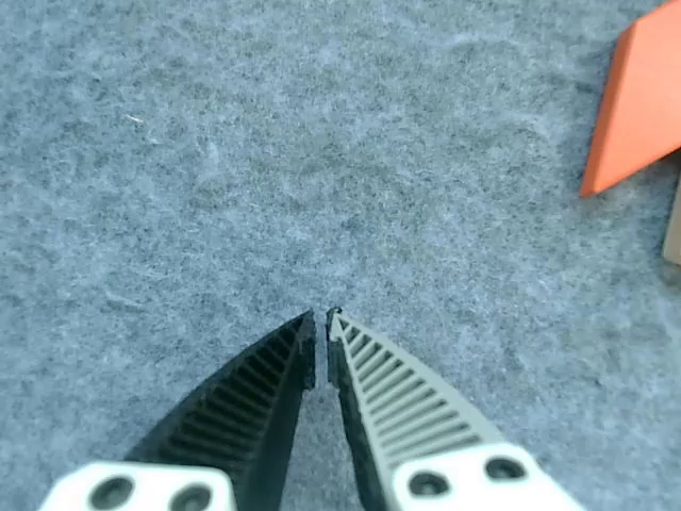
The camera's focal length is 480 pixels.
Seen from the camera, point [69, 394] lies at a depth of 5.4 inches.
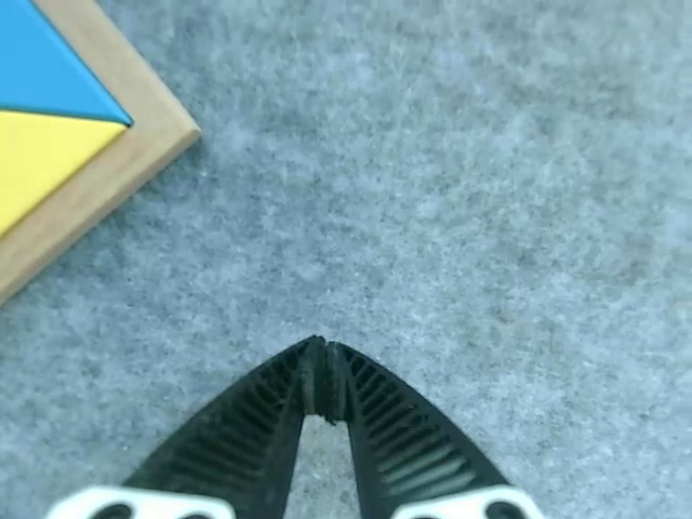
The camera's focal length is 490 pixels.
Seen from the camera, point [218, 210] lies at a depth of 5.0 inches.
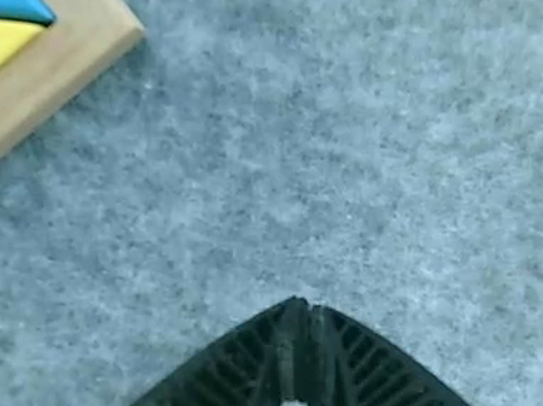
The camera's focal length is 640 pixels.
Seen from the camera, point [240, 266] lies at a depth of 5.3 inches.
